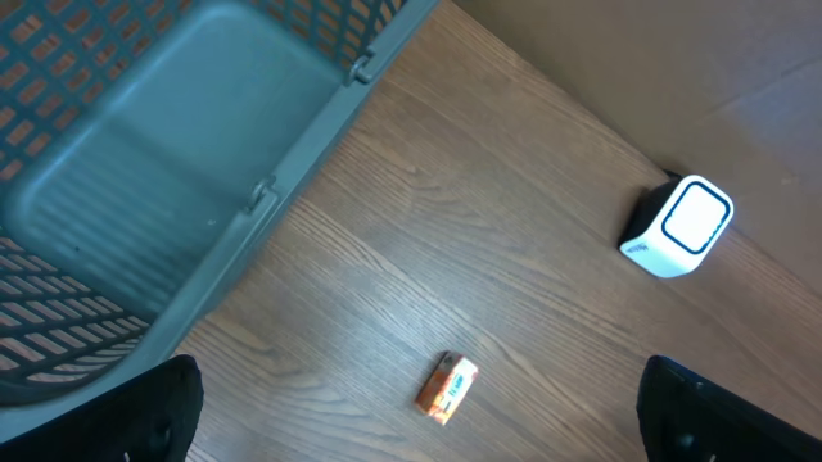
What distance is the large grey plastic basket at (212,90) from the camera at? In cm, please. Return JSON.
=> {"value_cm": 50.0}
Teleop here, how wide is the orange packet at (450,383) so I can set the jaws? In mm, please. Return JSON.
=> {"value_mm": 44}
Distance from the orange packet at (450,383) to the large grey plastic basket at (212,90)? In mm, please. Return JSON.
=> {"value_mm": 444}
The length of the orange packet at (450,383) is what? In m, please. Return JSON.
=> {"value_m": 0.073}
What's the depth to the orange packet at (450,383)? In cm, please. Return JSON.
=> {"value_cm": 46.6}
